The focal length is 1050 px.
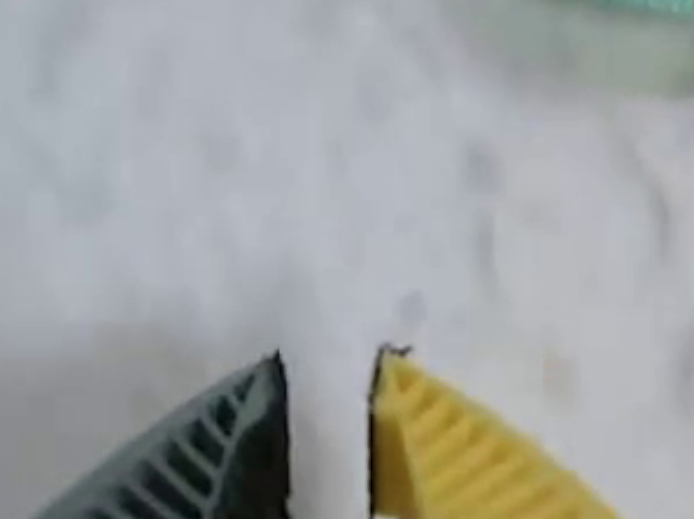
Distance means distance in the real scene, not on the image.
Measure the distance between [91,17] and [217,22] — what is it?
20 mm

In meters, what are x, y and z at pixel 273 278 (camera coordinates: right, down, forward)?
(-0.011, 0.003, 0.157)

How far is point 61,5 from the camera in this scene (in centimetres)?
16.6

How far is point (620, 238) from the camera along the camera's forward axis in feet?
0.51

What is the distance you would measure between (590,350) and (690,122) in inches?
1.50

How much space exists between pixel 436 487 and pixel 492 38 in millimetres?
75

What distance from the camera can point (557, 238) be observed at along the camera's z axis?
0.516ft

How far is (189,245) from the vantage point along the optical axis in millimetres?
157

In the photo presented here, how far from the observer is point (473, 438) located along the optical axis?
0.12 meters

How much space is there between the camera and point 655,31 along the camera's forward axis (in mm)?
161

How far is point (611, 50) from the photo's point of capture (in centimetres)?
15.8

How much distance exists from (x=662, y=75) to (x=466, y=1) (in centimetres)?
3.2

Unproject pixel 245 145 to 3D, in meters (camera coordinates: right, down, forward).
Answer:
(-0.015, -0.017, 0.159)

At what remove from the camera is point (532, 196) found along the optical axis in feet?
0.52

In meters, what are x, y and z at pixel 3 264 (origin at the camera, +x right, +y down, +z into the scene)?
(-0.052, 0.001, 0.159)

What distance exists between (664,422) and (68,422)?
0.284 feet

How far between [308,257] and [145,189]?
1.06 inches

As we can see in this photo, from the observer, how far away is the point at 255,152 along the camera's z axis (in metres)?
0.16
